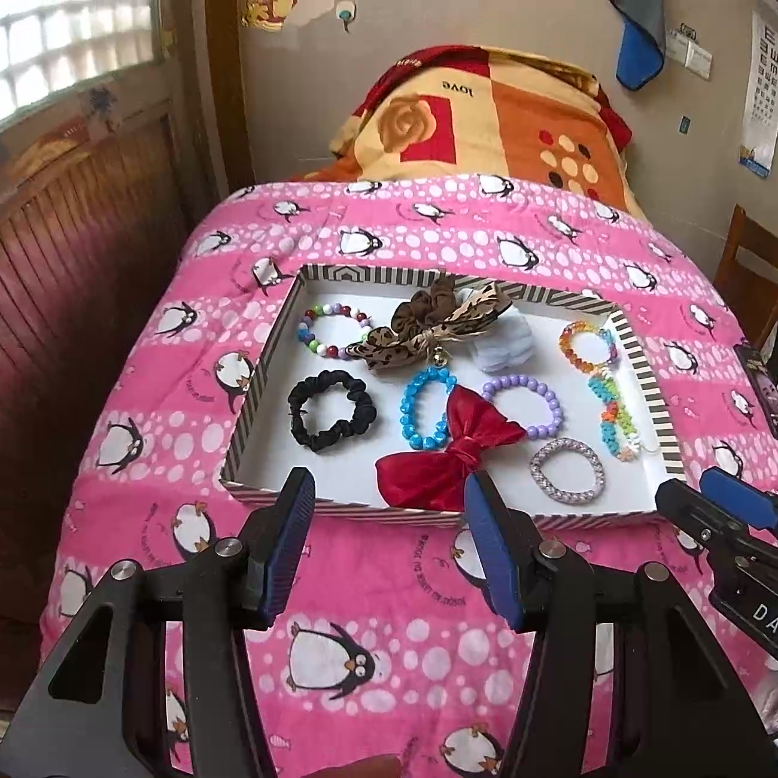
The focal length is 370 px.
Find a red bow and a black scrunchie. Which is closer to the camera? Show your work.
Red bow: pixel (414, 479), depth ≈ 22.5 cm
Black scrunchie: pixel (307, 387), depth ≈ 27.3 cm
Depths: 22.5 < 27.3
Closer to the camera: red bow
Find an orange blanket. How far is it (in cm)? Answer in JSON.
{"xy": [450, 109], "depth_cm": 47.6}
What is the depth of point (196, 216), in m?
0.59
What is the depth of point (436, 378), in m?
0.30
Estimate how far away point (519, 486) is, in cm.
24.4
